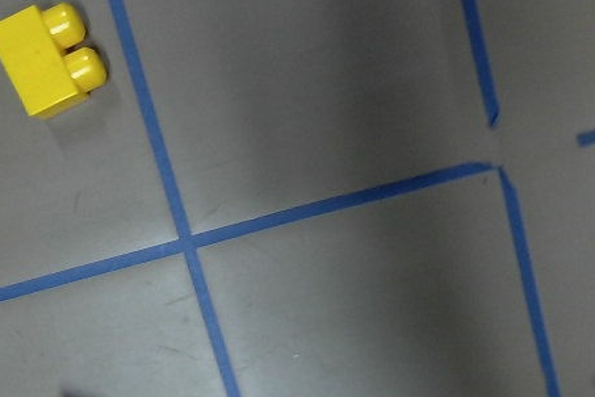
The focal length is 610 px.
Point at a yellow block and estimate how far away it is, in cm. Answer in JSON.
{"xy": [51, 78], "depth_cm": 40.3}
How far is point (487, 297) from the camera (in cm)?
46.2
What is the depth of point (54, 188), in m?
0.445
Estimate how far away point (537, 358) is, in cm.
47.0
